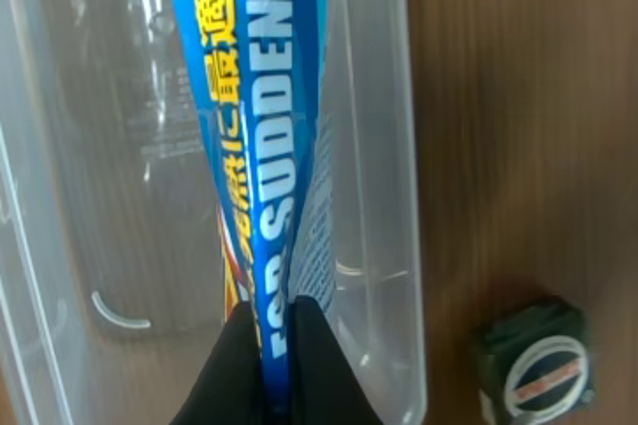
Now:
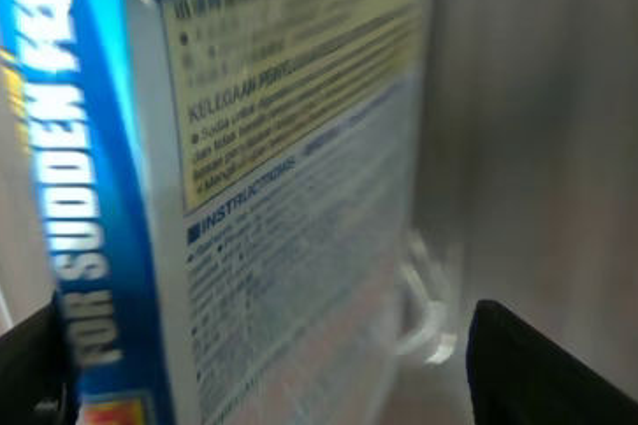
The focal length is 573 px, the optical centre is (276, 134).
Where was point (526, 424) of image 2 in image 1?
on the gripper
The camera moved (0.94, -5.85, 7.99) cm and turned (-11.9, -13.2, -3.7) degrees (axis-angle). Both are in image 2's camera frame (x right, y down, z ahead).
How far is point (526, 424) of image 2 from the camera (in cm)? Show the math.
Same point in image 1: it moves with the camera, so can't triangulate
Depth: about 7.7 cm
